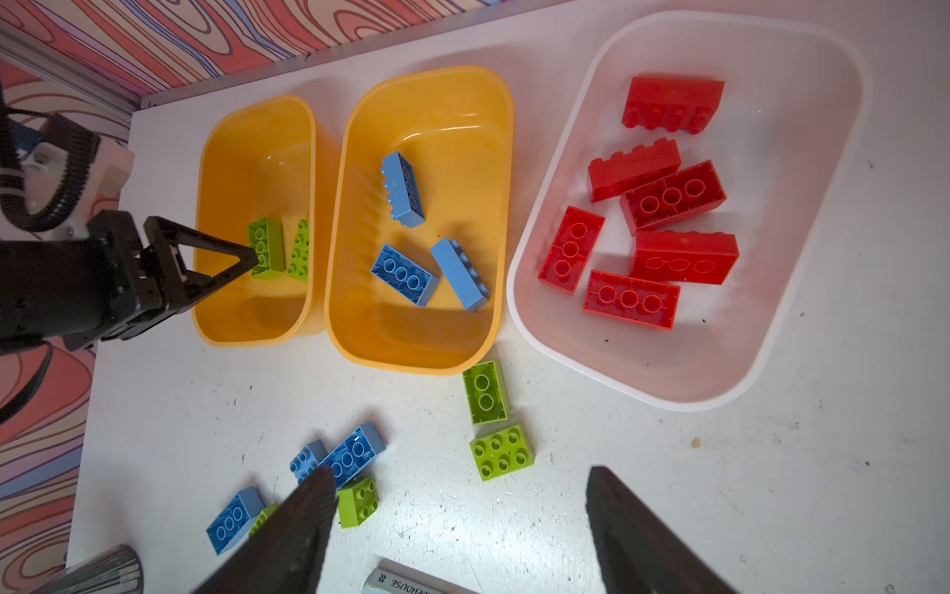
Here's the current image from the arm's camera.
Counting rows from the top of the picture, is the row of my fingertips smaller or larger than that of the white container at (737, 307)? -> larger
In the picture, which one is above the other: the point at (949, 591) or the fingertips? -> the fingertips
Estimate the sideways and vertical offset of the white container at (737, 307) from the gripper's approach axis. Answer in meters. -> right 0.211m / down 0.031m
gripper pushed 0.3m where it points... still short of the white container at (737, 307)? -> no
